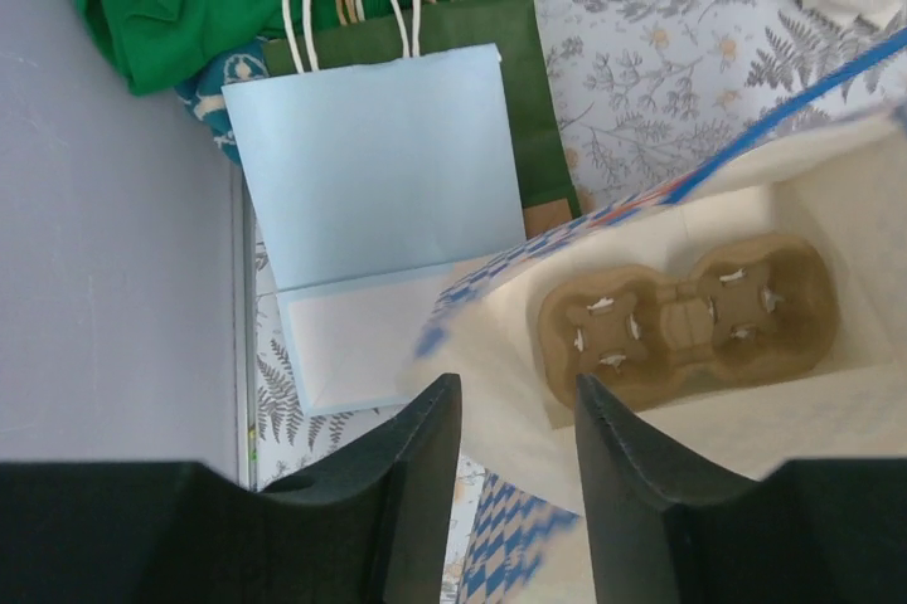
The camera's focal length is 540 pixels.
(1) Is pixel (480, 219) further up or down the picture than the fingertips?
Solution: up
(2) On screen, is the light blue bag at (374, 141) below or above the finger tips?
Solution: above
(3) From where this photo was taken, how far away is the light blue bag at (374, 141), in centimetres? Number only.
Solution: 40.8
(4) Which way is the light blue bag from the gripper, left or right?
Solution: left
